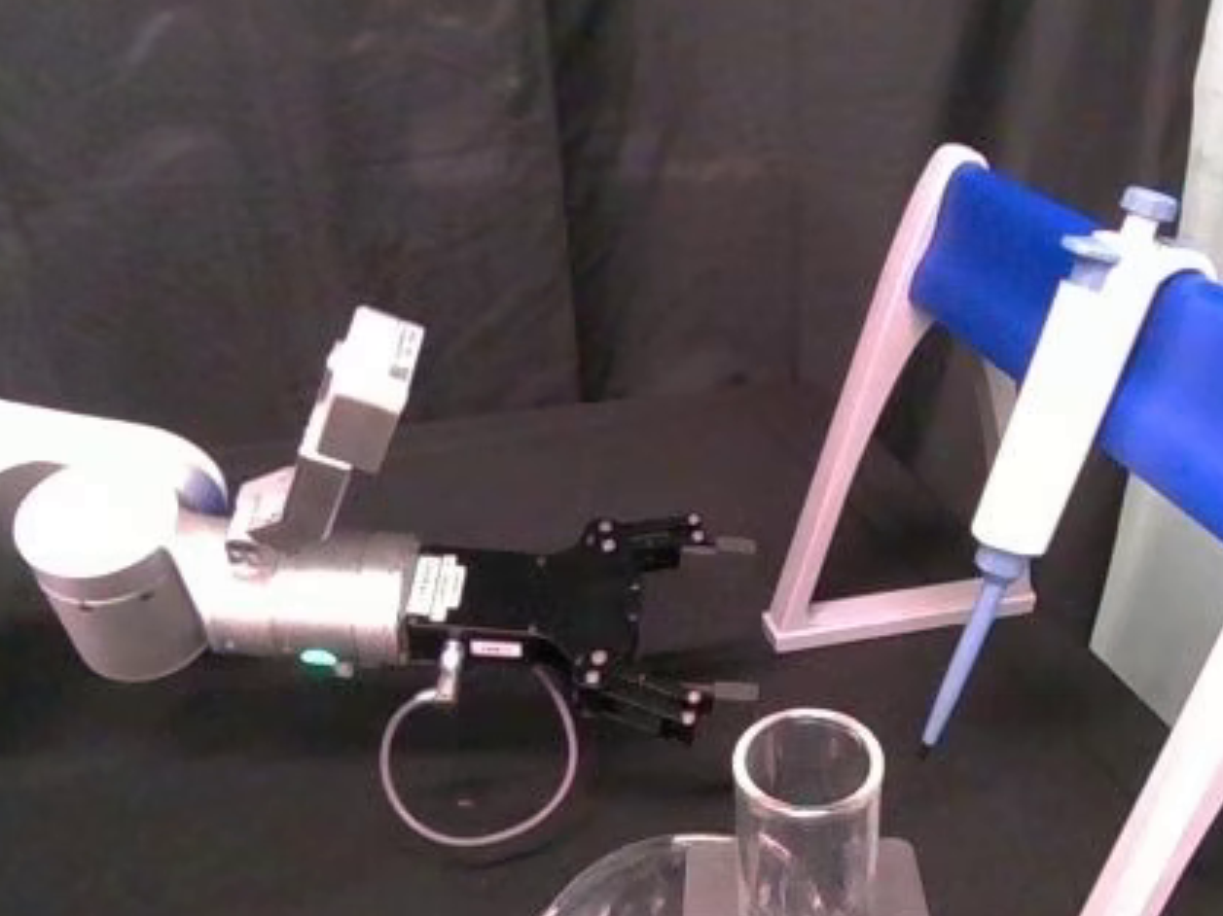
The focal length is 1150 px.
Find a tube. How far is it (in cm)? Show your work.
Pixel: (809, 768)
Endpoints: (742, 910), (871, 910)
Size in the image = 871 - 742 = 129 px
True size ≈ 1.6 cm
Distance = focal length · true size / size in the image = 1150 · 1.6 / 129 = 14.3 cm
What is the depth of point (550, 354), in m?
0.91
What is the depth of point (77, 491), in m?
0.45
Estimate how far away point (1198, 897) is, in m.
0.51
